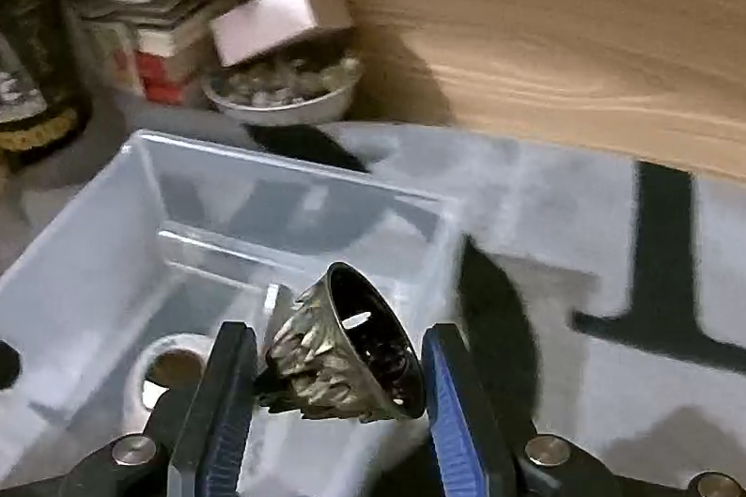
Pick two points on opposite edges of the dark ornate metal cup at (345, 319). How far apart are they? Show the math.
Physical span ≈ 3.3 cm
Opposite edges: (339, 418), (349, 265)
Span in pixels = √((349 - 339)² + (418 - 265)²) = 153 px
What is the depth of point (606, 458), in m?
0.208
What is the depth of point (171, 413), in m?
0.089
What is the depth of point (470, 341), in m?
0.262
